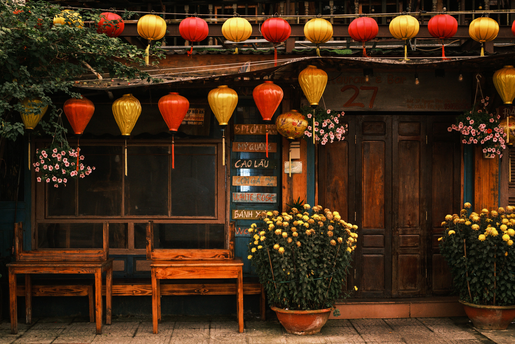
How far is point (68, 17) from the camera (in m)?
4.992
